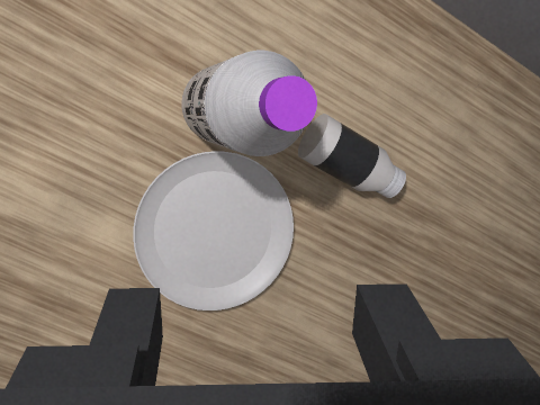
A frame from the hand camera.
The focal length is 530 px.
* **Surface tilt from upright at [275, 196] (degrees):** 63 degrees
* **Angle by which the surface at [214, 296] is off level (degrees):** 25 degrees
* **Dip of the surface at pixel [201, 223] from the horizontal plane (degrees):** 0 degrees
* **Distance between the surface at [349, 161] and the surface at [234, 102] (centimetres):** 18.2cm
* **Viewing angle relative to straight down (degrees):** 20 degrees
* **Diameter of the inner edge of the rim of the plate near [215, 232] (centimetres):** 14.8cm
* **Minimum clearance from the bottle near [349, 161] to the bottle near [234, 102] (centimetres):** 5.1cm
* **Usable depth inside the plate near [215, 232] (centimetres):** 1.0cm
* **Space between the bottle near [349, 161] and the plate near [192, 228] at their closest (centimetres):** 2.9cm
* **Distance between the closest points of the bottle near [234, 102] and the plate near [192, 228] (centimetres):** 0.7cm
